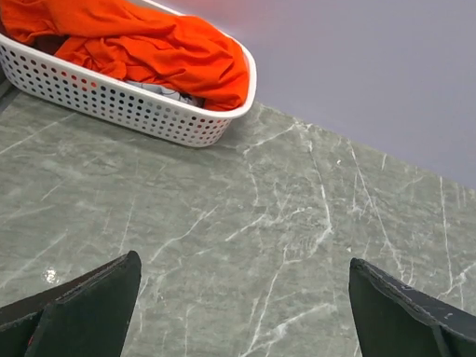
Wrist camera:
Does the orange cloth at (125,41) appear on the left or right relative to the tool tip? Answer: Left, judging by the image.
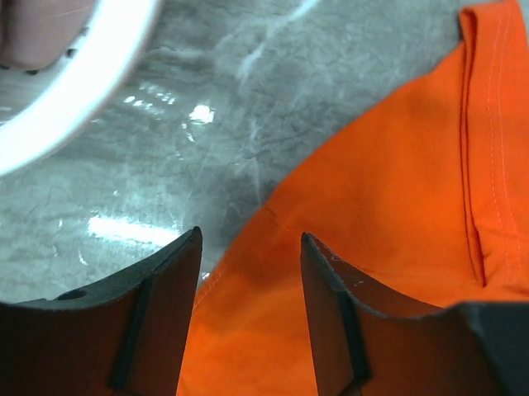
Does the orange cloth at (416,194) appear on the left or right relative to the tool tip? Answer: Right, judging by the image.
